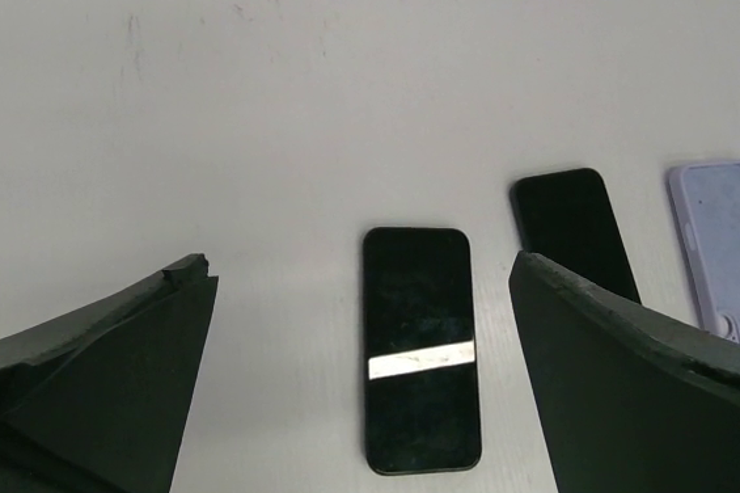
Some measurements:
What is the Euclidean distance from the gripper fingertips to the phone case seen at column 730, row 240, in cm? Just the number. 34.0
